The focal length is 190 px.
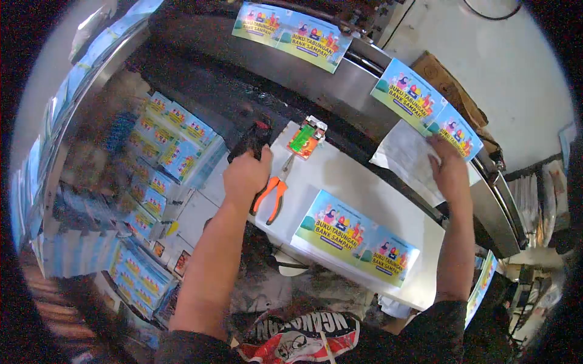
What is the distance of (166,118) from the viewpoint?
81.4 cm

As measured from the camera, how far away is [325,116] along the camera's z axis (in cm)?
59.8

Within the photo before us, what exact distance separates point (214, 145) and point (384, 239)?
0.898m

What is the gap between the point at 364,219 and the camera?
1.252ft

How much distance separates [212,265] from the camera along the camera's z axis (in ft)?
1.010

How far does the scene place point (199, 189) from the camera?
978mm

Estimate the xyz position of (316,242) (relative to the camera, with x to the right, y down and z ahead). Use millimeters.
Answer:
(43, 121, 372)

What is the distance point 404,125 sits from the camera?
375 mm

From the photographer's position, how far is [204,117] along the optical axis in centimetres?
86.2

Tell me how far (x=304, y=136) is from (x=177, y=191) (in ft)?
2.705

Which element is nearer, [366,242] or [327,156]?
[366,242]

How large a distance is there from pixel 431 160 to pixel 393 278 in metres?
0.289

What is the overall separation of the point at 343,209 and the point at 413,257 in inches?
9.39

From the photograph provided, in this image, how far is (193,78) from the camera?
830mm

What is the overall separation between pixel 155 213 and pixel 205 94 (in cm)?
70.9

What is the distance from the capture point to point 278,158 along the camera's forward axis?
15.74 inches

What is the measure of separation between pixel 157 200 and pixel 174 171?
0.185 m

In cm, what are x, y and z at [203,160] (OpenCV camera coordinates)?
(-48.7, -12.4, 89.7)

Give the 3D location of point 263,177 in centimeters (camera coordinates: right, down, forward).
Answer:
(-6.6, -1.3, 37.9)
